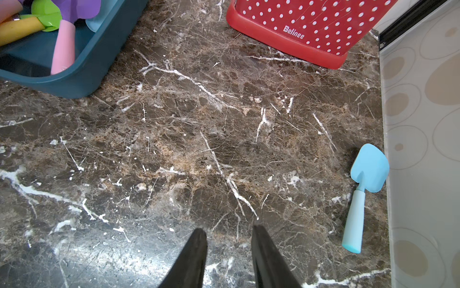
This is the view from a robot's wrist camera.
To place the outer pale-blue shovel @ [371, 166] at the purple shovel @ [75, 9], which direction across the image would it travel, left or right? Format: JSON
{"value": "left"}
Which direction on screen, down or up, brings the outer pale-blue shovel @ [371, 166] to the purple shovel @ [75, 9]? Format: JSON
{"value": "up"}
Is a 30 inches forward movement of the gripper going to overshoot the purple shovel @ [75, 9] with the fingertips? Format: JSON
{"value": true}
